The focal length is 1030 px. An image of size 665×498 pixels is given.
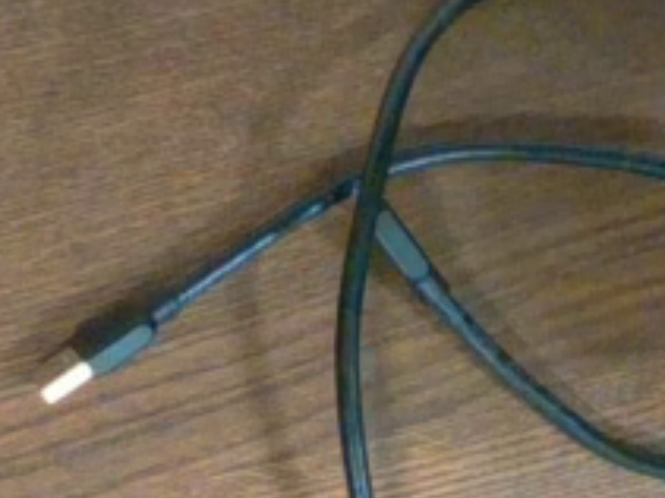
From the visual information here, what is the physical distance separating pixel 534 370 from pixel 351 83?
87 mm

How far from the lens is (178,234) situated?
25.9cm

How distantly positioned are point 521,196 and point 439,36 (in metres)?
0.047

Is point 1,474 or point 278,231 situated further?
point 278,231

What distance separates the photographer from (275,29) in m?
0.275

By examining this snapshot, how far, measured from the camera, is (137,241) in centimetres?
25.6

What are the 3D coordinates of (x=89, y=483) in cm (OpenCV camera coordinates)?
(-5.9, 5.8, 24.3)

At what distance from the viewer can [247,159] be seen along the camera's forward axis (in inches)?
10.51

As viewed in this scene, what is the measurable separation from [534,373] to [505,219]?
0.133ft

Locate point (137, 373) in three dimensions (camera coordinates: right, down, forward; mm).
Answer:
(-49, 31, 250)

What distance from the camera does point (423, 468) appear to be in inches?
10.37

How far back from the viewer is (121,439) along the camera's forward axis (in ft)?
0.809

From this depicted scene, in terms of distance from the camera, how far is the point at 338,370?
0.257 m

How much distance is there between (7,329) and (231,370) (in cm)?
5.7

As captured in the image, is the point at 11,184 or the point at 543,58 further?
the point at 543,58

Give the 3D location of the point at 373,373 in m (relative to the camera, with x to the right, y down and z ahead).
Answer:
(0.010, 0.032, 0.265)

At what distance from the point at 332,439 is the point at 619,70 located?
125 mm

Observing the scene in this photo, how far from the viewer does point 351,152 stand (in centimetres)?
27.4

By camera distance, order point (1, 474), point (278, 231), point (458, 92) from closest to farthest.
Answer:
point (1, 474)
point (278, 231)
point (458, 92)

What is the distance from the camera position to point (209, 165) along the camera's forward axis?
26.4cm

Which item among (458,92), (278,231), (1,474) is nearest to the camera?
(1,474)

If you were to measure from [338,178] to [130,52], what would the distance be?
0.063 metres
